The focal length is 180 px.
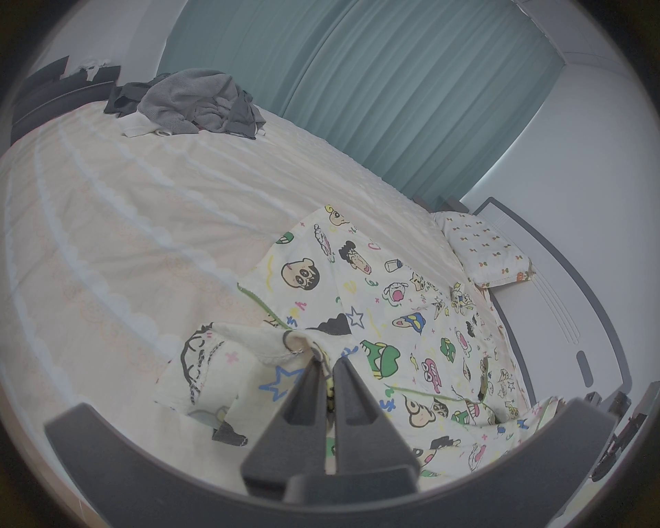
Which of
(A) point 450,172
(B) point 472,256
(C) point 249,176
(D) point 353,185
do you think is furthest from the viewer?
(A) point 450,172

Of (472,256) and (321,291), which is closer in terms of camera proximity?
(321,291)

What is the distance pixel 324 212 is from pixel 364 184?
1.552 ft

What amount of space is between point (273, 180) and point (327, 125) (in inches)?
48.99

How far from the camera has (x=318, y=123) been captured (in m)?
1.151

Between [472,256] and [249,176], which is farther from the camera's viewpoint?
[472,256]

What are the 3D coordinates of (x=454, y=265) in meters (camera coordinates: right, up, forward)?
(0.507, -0.006, 0.623)

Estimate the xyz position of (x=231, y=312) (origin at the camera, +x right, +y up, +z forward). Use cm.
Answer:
(-8.0, -4.1, 13.4)

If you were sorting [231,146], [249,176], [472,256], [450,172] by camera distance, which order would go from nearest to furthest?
[249,176] → [231,146] → [472,256] → [450,172]

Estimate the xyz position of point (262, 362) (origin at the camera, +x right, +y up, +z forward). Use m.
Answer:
(-0.043, -0.063, 0.102)

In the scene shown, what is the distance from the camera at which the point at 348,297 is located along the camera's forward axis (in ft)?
0.702

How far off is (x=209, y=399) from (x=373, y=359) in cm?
14.4

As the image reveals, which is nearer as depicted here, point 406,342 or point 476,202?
point 406,342

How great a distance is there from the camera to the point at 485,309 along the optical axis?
582mm

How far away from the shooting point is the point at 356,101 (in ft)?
3.315

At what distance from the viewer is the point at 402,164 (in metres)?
1.281

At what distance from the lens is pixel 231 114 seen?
351 mm

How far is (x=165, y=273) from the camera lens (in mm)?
117

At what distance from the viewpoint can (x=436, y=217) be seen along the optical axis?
41.36 inches

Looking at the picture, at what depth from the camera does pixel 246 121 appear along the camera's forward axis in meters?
0.402

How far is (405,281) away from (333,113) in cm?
140.9

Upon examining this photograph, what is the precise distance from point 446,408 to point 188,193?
0.422 metres

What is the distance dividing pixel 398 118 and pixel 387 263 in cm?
139.3
